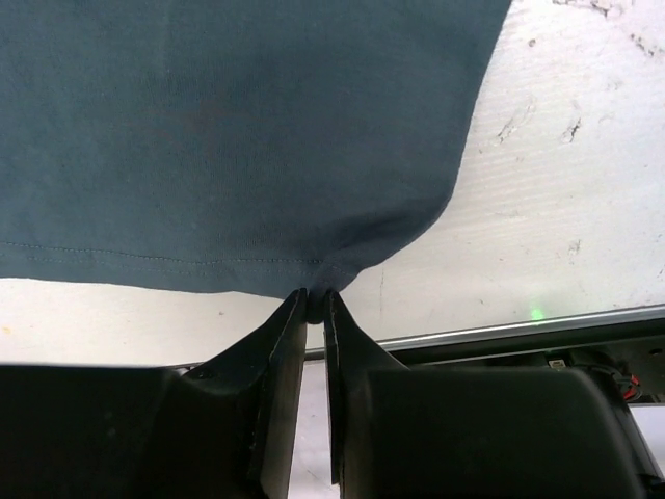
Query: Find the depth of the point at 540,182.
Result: 5.6 in
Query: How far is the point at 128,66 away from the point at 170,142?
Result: 1.0 in
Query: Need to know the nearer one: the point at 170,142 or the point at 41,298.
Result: the point at 170,142
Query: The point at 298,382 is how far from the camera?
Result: 5.0 in
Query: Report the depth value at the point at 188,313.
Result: 7.8 in
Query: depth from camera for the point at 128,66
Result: 4.4 in
